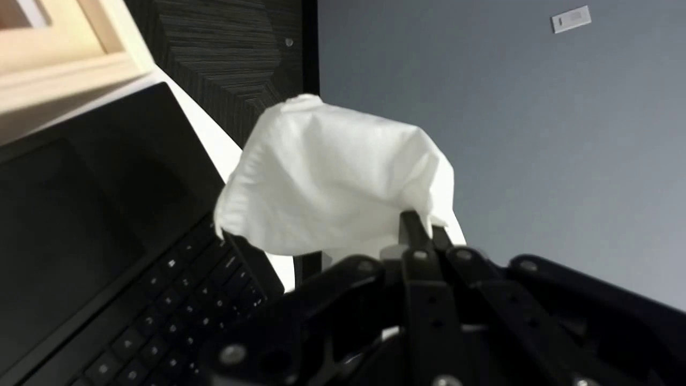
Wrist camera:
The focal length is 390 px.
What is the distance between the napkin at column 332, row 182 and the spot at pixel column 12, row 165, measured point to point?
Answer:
Approx. 0.6 feet.
